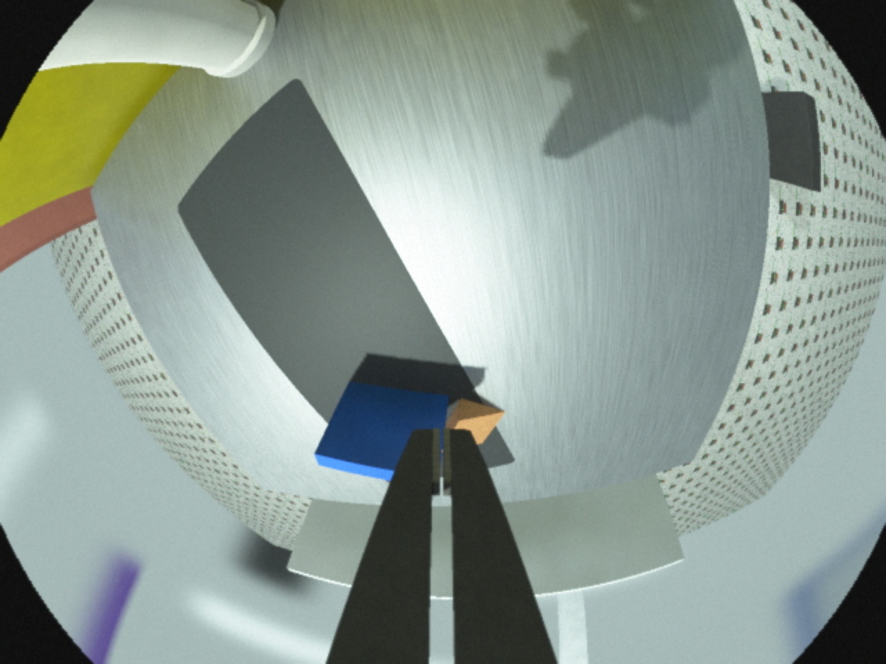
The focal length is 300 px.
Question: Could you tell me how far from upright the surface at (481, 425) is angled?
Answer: Around 59°

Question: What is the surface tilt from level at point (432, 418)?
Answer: Around 90°

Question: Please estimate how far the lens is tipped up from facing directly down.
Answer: Around 32°

